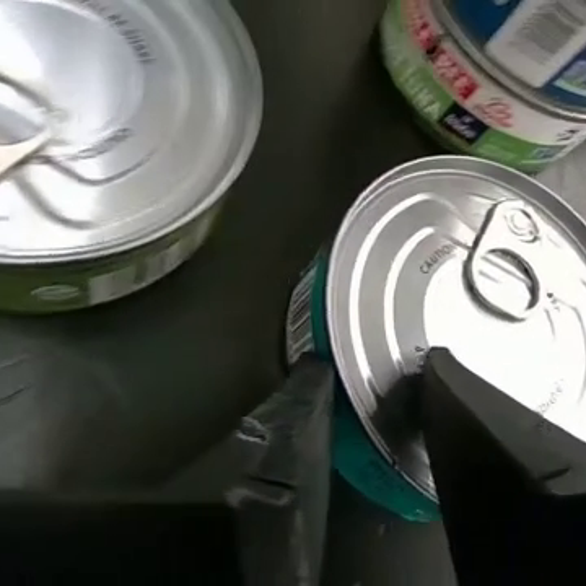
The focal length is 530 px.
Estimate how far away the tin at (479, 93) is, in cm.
16.9
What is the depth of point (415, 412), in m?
0.099
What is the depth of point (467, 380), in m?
0.090
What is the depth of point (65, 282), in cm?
9.5
